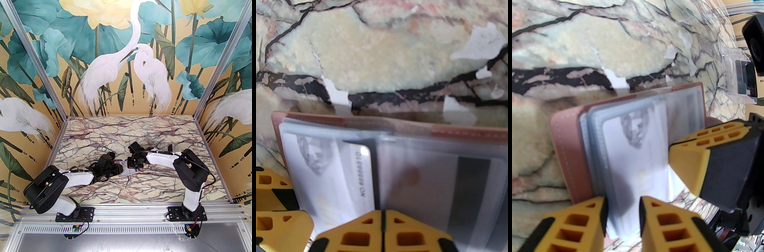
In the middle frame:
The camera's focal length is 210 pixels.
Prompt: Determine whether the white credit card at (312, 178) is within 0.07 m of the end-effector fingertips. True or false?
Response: true

